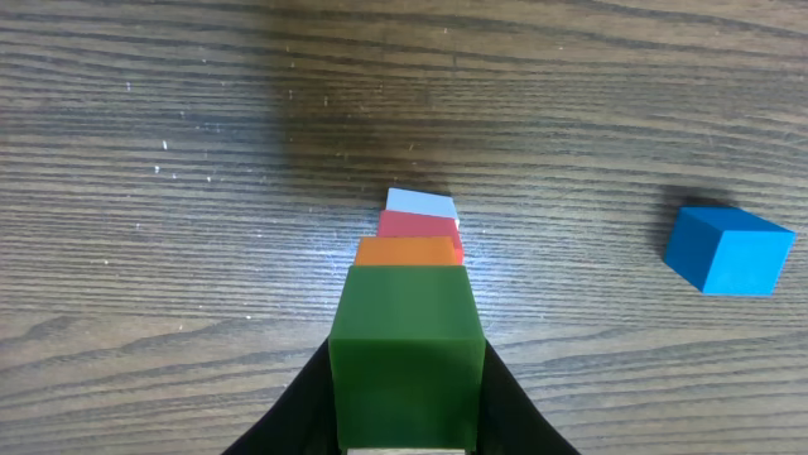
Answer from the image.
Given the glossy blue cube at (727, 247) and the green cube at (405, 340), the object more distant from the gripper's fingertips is the glossy blue cube.
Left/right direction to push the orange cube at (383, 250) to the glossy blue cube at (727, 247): right.
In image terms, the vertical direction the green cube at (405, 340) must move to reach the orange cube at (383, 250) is up.
